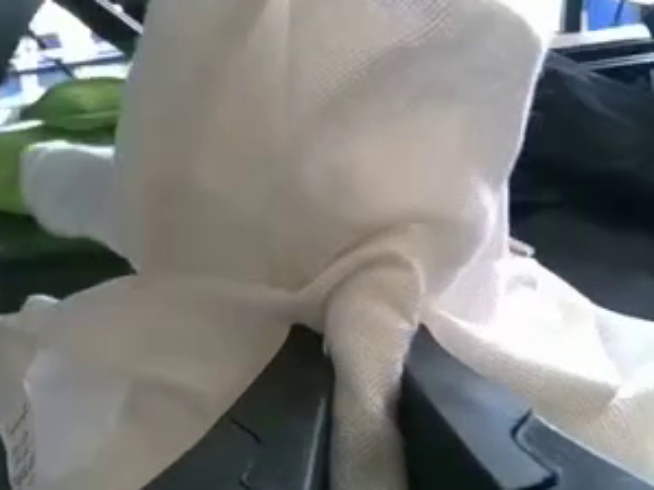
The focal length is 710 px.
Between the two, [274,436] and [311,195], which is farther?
[311,195]

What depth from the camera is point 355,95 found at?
0.106 meters

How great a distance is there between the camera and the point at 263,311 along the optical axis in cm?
10.8

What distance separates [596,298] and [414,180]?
0.826ft

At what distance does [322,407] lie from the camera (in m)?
0.077

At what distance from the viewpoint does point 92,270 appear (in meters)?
0.392

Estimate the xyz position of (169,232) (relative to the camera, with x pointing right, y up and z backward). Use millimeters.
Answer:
(-27, 2, -119)

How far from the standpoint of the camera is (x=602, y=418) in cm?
10.7

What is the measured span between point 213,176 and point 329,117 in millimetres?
22

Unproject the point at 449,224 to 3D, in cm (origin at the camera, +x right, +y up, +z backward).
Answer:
(1.8, 0.3, -10.6)

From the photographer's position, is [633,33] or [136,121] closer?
[136,121]

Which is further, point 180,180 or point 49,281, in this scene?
point 49,281

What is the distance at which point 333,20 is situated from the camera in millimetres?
106

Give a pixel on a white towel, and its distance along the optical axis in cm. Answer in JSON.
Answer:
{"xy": [375, 285], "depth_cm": 9.8}

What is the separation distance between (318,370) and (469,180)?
40 mm

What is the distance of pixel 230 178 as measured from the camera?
11.3 centimetres

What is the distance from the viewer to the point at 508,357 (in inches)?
4.17
